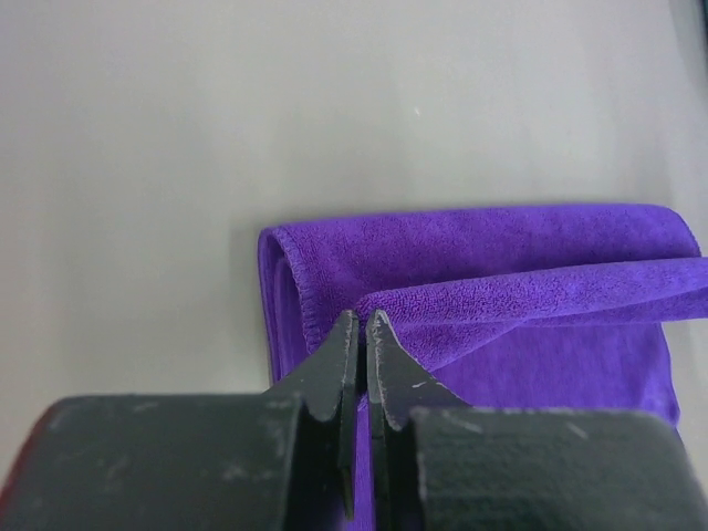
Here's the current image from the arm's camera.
Depth check: which is nearer the camera, the spot at pixel (649, 50) or the spot at pixel (243, 360)?
the spot at pixel (243, 360)
Judging by depth only, is the spot at pixel (152, 256) nearer to the viewer than the spot at pixel (424, 115)? Answer yes or no.
yes
Which is nearer to the camera, would you say: the spot at pixel (586, 189) or the spot at pixel (347, 371)?
the spot at pixel (347, 371)
Please tell me the depth of the spot at pixel (185, 34) as seen from the camera. No need to be exact.
194 mm
